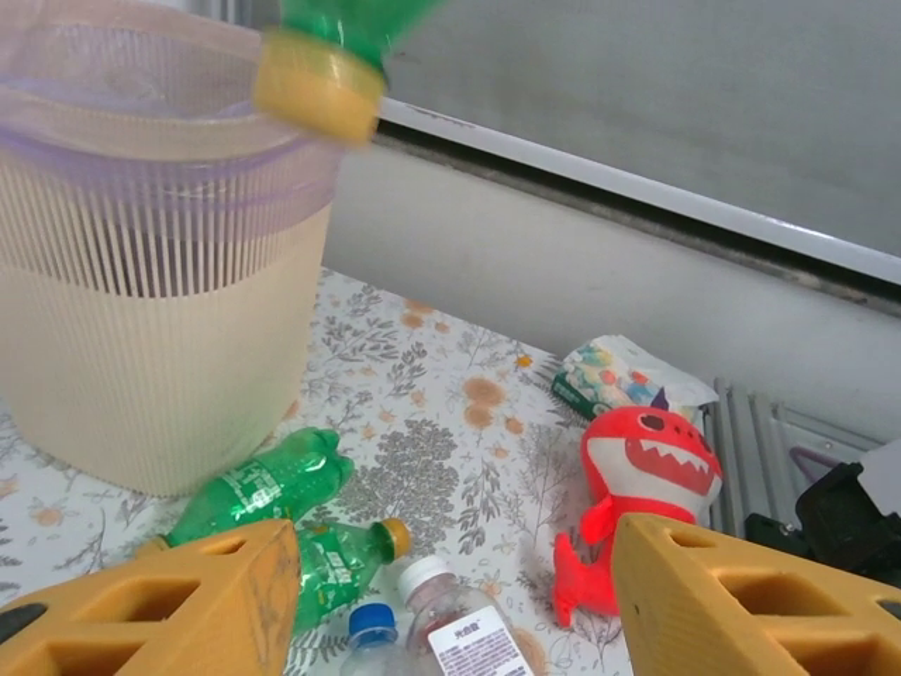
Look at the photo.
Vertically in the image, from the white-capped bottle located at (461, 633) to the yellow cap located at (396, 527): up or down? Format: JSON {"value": "up"}
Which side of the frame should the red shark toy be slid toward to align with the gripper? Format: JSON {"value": "left"}
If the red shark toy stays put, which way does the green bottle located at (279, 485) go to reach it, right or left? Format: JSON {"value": "right"}
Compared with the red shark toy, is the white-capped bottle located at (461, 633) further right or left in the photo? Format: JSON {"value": "left"}
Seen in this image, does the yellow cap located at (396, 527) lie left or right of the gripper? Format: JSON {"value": "left"}
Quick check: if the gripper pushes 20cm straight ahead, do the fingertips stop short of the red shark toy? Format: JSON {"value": true}
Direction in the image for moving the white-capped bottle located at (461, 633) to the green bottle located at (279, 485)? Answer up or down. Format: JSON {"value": "up"}
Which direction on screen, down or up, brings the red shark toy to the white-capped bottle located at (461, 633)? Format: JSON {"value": "down"}
